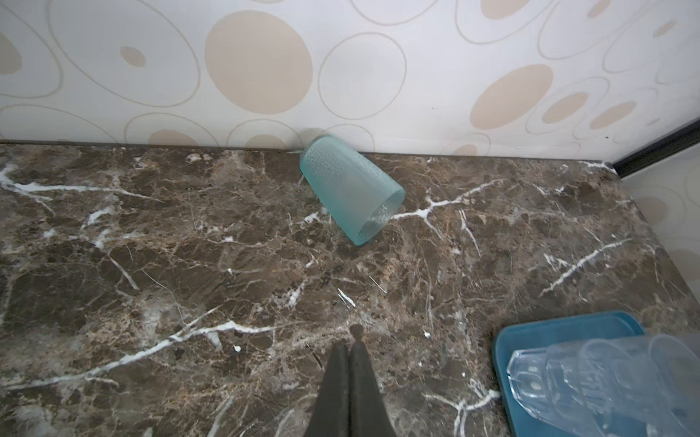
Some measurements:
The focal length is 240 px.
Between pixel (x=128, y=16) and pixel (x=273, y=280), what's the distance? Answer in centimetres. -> Approximately 24.9 centimetres.
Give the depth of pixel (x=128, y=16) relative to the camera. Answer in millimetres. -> Approximately 199 millimetres.
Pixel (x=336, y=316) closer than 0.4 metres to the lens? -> Yes.
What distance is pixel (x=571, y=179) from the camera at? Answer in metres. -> Approximately 0.474 metres.
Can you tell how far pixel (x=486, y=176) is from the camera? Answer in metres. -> Approximately 0.418 metres.
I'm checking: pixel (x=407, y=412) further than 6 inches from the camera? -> Yes.
